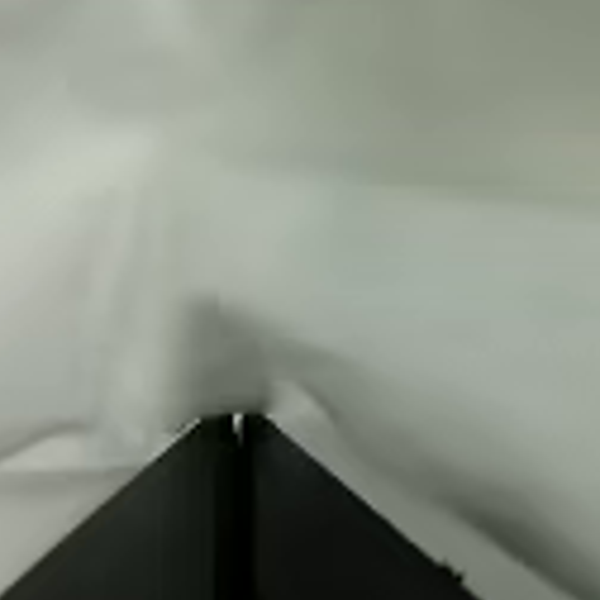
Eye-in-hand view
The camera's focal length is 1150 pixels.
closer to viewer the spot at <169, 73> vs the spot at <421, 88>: The spot at <169, 73>.
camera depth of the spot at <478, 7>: 233 millimeters.
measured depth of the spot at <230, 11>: 207 millimeters.
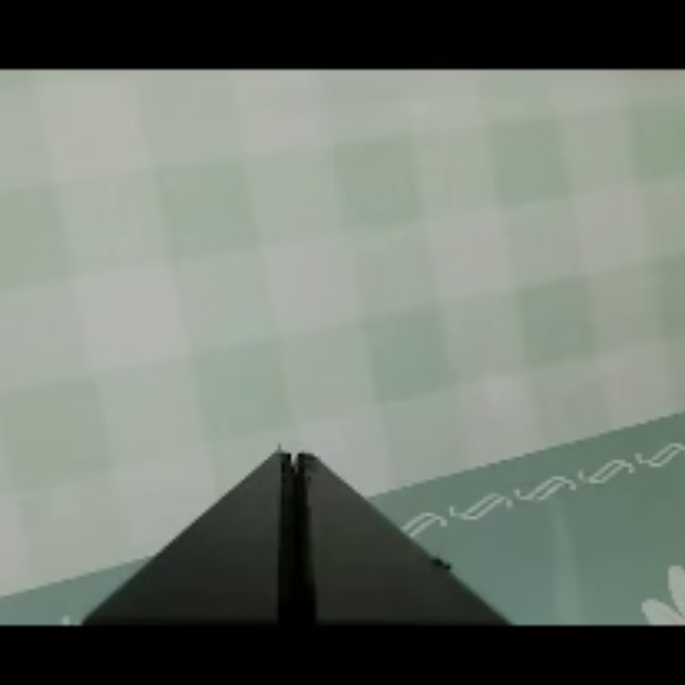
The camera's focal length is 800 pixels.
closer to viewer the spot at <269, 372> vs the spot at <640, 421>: The spot at <269, 372>.
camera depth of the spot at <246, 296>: 335 millimeters.
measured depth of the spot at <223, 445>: 329 millimeters.
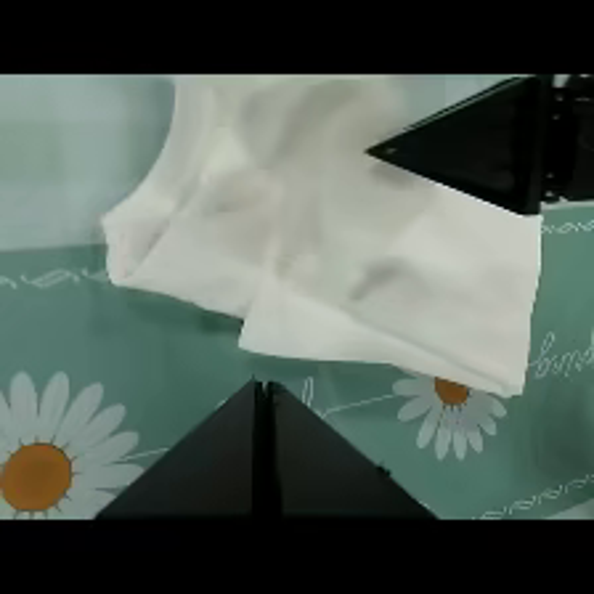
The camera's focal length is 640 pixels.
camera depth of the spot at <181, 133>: 387 millimeters.
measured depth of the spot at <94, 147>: 396 millimeters.
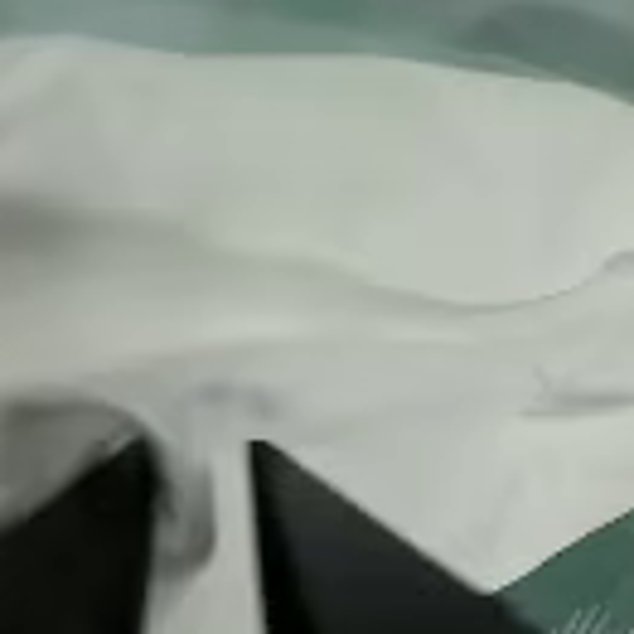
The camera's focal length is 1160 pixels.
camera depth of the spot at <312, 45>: 220 millimeters.
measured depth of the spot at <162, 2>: 189 millimeters.
